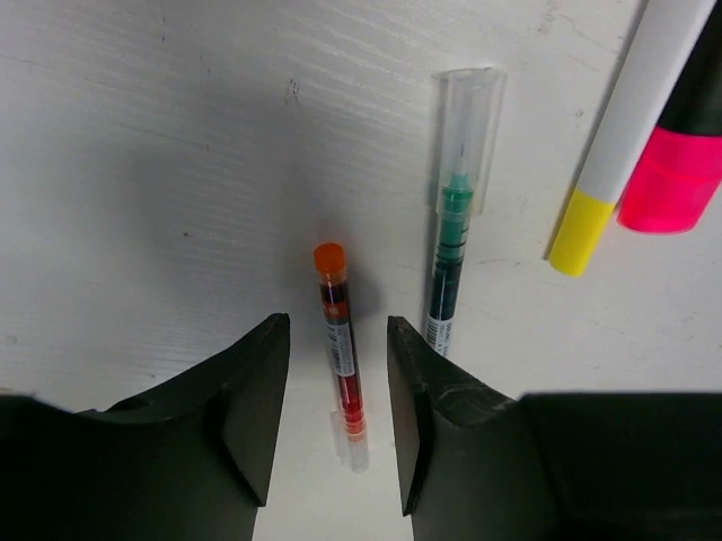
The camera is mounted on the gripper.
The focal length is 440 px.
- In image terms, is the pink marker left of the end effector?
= no
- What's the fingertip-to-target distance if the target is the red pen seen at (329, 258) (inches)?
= 1.0
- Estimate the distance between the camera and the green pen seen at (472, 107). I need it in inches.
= 4.6
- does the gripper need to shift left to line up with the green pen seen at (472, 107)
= no
